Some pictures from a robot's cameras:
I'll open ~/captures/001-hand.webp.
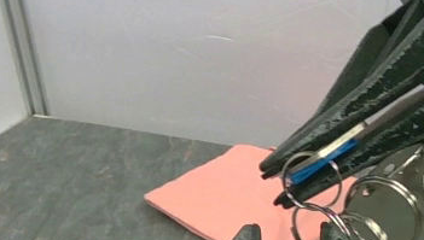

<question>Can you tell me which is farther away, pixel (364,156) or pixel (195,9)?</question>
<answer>Pixel (195,9)</answer>
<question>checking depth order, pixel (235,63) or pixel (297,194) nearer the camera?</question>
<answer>Pixel (297,194)</answer>
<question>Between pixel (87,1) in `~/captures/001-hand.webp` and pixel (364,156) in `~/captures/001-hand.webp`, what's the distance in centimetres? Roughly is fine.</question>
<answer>82 cm</answer>
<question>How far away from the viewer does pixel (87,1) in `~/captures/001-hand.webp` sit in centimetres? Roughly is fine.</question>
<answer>91 cm</answer>
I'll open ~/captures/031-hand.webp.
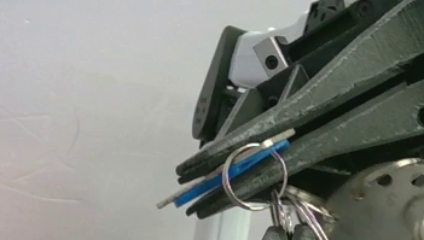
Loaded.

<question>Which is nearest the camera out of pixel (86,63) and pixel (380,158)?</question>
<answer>Pixel (380,158)</answer>
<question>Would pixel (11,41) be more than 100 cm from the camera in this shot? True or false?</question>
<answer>False</answer>
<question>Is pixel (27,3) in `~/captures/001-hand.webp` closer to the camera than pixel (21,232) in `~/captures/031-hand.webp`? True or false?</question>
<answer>False</answer>
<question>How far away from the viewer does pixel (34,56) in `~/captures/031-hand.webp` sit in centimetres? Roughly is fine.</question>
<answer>73 cm</answer>
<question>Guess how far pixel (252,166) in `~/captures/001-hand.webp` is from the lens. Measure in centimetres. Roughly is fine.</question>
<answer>76 cm</answer>
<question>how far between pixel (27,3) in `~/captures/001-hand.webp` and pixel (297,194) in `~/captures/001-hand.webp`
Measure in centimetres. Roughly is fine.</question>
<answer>89 cm</answer>
